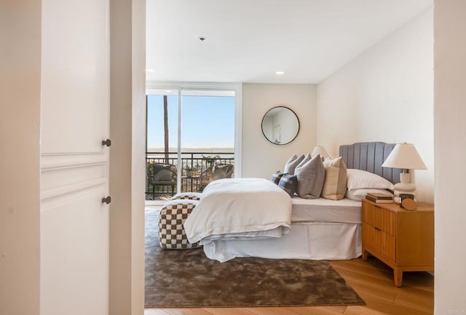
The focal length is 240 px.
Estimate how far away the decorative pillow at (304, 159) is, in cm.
314.5
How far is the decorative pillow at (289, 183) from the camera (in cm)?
270.1
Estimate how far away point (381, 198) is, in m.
2.189
